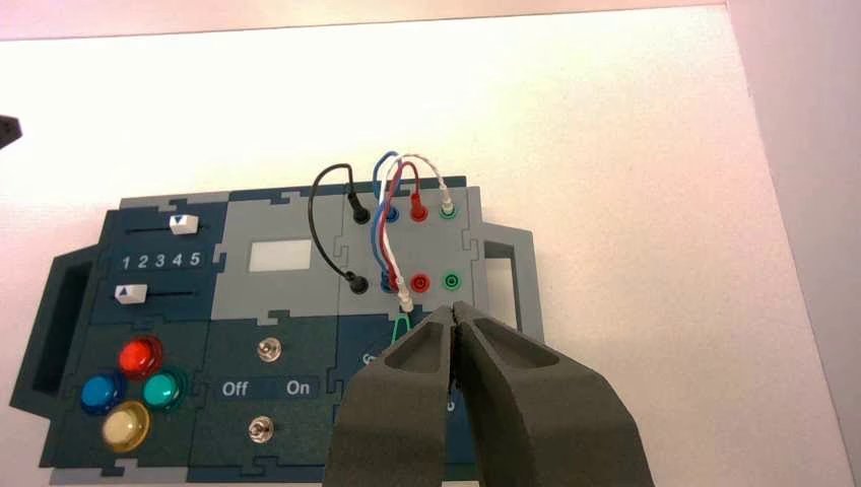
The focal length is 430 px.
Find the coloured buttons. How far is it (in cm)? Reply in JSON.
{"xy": [141, 356], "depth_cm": 30.7}
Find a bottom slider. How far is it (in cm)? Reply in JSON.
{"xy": [130, 293], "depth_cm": 32.6}
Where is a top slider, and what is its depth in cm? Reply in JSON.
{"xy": [184, 224], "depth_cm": 33.7}
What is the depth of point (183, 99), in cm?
51.6
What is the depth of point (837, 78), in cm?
37.0
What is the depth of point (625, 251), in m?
0.399
